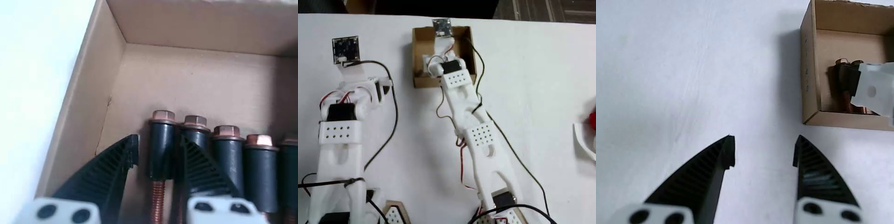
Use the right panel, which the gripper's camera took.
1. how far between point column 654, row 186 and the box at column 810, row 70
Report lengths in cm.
roughly 20.9 centimeters
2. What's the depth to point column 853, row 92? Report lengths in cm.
19.2 centimeters or so.
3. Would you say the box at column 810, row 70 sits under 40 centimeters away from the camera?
yep
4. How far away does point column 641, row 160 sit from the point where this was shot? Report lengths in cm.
It's about 22.7 centimeters away.
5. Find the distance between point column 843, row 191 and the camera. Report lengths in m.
Its depth is about 0.083 meters.
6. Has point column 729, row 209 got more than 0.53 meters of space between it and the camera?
nope
